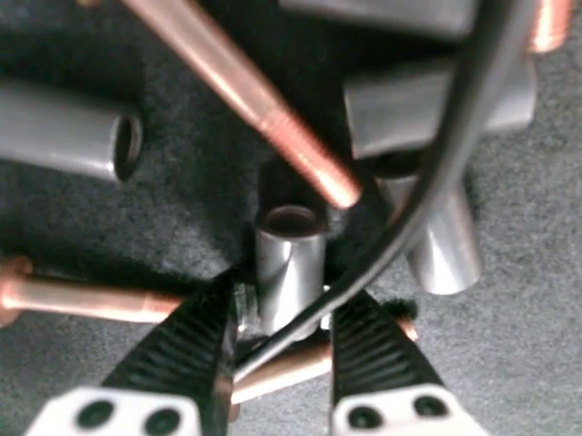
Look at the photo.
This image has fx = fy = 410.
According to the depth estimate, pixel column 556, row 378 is 0.153 metres from the camera.
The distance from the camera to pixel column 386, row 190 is 0.113 metres.
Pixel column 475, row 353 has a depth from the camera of 0.152 metres.
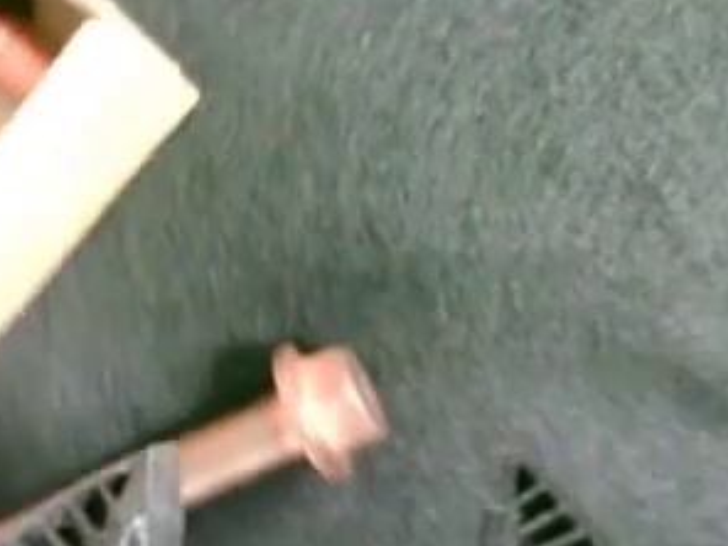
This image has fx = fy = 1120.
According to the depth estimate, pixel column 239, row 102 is 0.144 metres from the camera.
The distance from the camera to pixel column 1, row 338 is 0.148 metres.
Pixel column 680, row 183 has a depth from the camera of 0.144 metres.
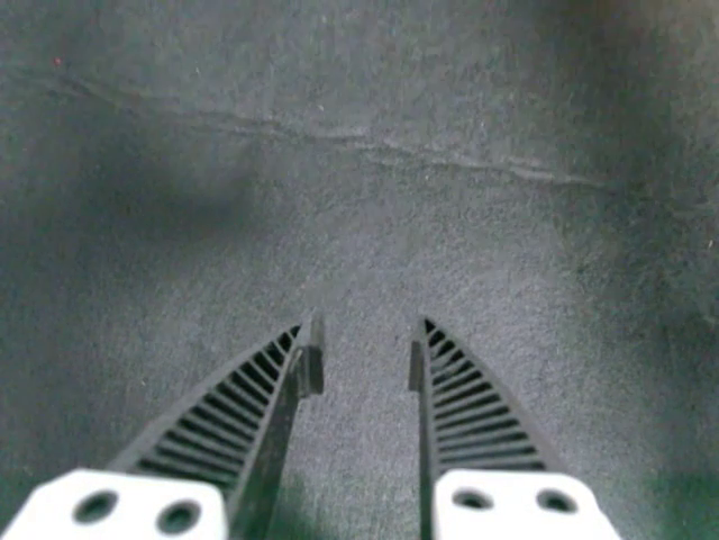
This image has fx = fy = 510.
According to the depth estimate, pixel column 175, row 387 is 0.214 metres from the camera.
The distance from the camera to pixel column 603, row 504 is 0.207 metres.
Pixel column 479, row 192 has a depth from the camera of 0.219 metres.
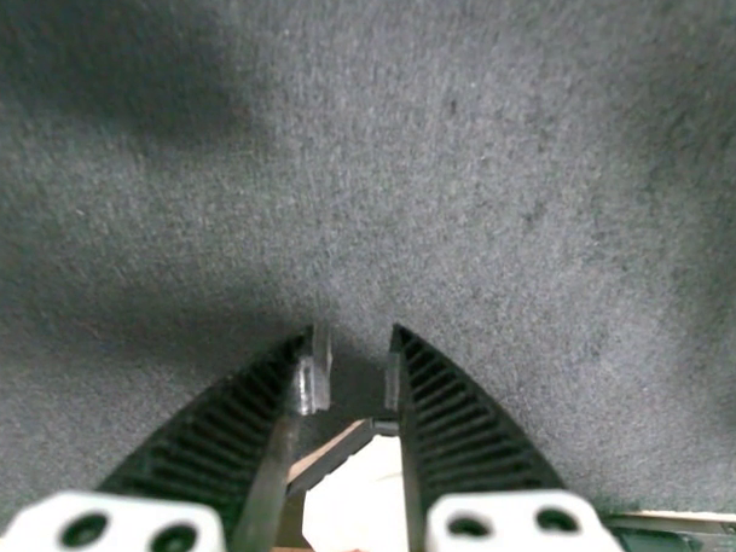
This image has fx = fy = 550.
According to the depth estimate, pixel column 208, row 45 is 0.131 metres from the camera.
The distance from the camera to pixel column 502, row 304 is 0.181 metres.
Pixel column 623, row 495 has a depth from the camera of 0.247 metres.
